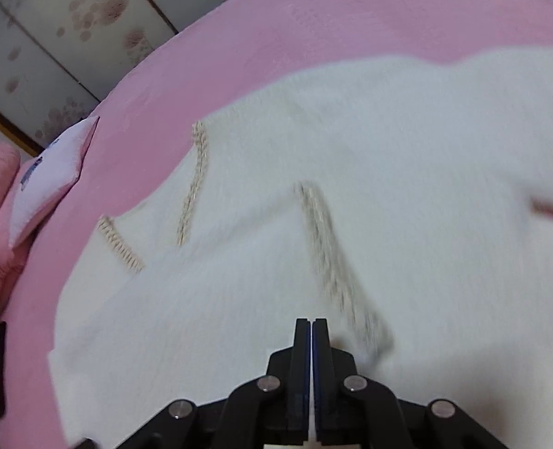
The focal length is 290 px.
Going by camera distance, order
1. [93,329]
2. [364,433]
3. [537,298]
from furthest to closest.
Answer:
[93,329], [537,298], [364,433]

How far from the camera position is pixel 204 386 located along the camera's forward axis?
0.516ft

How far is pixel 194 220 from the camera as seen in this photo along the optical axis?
235 mm

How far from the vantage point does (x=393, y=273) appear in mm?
140

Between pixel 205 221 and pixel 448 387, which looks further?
pixel 205 221

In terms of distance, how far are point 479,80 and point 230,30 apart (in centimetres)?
60.2

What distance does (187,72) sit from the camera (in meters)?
0.53

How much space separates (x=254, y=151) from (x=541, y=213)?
218 millimetres

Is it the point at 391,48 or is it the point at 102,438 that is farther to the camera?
the point at 391,48

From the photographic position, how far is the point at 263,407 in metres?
0.07

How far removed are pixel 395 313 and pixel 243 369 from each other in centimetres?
9.2

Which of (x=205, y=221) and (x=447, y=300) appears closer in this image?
(x=447, y=300)

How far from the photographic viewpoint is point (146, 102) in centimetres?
57.6

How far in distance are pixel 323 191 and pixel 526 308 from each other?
0.14m

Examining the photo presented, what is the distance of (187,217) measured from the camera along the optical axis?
0.791ft

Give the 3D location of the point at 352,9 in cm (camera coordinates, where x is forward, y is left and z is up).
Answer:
(34.7, -10.5, 34.8)

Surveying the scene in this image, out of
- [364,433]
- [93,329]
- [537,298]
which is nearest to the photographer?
[364,433]

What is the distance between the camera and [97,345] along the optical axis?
9.15 inches

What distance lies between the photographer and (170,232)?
0.807 feet

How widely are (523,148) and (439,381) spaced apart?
0.501ft

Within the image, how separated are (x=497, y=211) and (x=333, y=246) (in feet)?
0.32

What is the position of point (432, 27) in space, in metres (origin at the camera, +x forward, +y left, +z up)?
(0.238, -0.170, 0.240)

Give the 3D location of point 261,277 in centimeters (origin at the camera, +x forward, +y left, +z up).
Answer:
(17.5, 1.0, -3.3)
